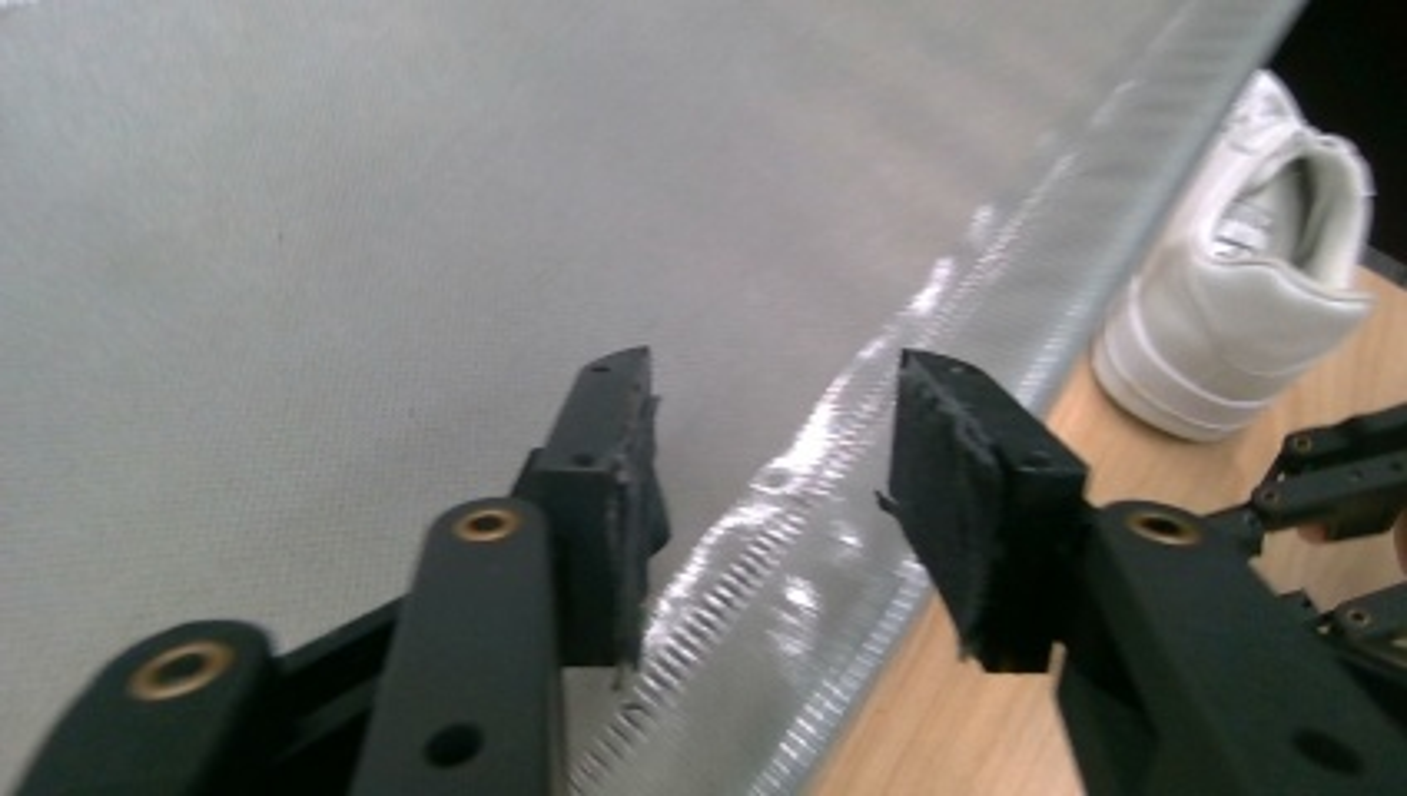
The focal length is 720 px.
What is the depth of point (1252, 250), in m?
0.363
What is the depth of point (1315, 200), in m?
0.361
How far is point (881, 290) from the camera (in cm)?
16.8
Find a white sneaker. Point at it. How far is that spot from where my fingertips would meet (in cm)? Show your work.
Where the fingertips would meet: at (768, 410), depth ≈ 11.2 cm
White sneaker: at (1242, 306), depth ≈ 30.6 cm
Ahead = object depth − fingertip depth = 30.6 − 11.2 = 19.4 cm
Right of the fingertips ≈ 22.1 cm
Down from the fingertips ≈ -4.1 cm
Straight-line distance = √(ahead² + right² + down²) = √(19.4² + 22.1² + (-4.1)²) = 29.7 cm
